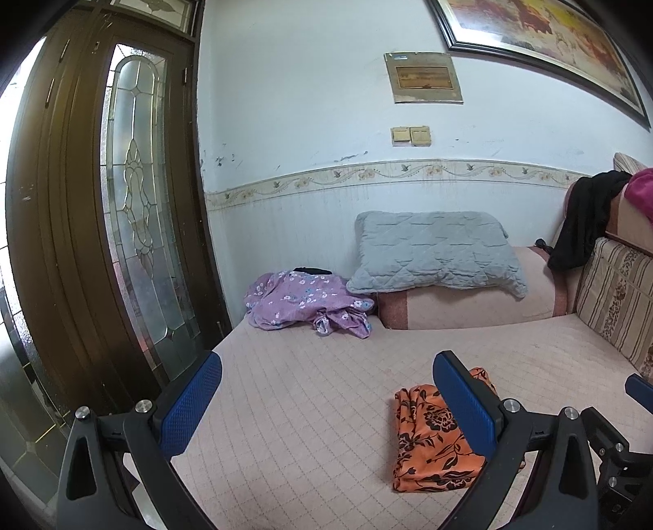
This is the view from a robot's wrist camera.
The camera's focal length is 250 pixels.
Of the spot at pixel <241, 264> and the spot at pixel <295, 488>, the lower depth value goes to the spot at pixel <295, 488>.
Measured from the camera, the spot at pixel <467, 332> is 740 mm away.
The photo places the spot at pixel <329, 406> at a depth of 520 mm.
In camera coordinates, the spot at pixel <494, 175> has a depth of 873 mm.
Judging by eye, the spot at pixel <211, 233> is 1228 mm from the camera.
